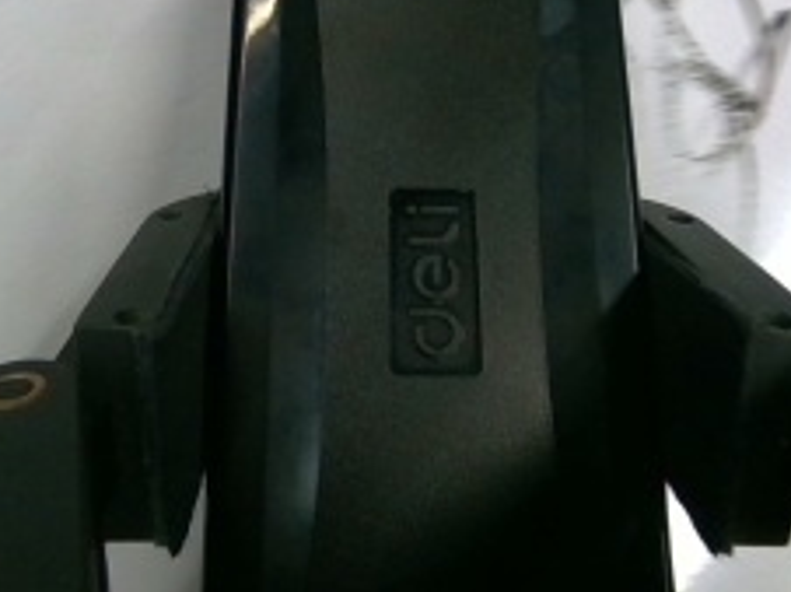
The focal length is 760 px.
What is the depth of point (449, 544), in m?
0.070
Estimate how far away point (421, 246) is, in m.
0.078
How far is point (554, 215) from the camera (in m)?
0.080
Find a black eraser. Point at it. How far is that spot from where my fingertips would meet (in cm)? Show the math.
Where the fingertips would meet: at (415, 253), depth ≈ 11.4 cm
Black eraser: at (425, 218), depth ≈ 7.9 cm
Forward = object depth - fingertip depth = 7.9 - 11.4 = -3.5 cm
Right of the fingertips ≈ -0.2 cm
Down from the fingertips ≈ -0.6 cm
Distance = sqrt(forward^2 + right^2 + down^2) = sqrt((-3.5)^2 + (-0.2)^2 + (-0.6)^2) = 3.6 cm
